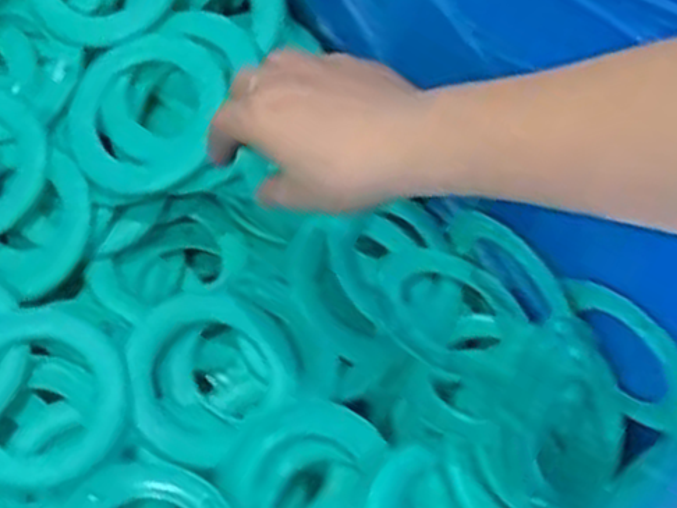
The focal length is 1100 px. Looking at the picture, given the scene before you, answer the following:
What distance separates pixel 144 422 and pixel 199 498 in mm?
56

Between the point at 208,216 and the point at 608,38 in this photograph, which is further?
the point at 208,216

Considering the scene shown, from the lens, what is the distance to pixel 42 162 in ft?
2.274

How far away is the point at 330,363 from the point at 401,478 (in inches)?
3.13

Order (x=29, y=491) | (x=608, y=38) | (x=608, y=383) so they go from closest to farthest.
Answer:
(x=608, y=38), (x=29, y=491), (x=608, y=383)

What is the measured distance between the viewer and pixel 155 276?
0.704 metres

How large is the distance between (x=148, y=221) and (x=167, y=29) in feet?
0.401

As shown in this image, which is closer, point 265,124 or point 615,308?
point 265,124

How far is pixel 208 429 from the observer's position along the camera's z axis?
2.110ft

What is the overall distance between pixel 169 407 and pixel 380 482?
0.435 feet

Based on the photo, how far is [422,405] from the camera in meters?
0.665

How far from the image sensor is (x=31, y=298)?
0.668 meters

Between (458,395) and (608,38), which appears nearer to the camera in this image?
(608,38)

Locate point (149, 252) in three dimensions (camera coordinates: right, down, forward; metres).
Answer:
(-0.122, -0.001, 0.705)

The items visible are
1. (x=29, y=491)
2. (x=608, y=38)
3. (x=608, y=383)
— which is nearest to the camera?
(x=608, y=38)

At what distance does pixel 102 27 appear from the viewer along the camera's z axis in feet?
2.317

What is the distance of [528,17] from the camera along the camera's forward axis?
1.746ft

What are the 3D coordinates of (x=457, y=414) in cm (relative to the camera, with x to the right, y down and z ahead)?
(7.0, 9.5, 65.6)

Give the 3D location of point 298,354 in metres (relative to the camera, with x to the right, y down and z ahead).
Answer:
(-0.024, 0.061, 0.664)

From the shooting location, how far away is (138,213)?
697mm

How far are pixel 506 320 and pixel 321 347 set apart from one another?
126 millimetres

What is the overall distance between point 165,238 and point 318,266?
0.110m

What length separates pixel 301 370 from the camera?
662 mm
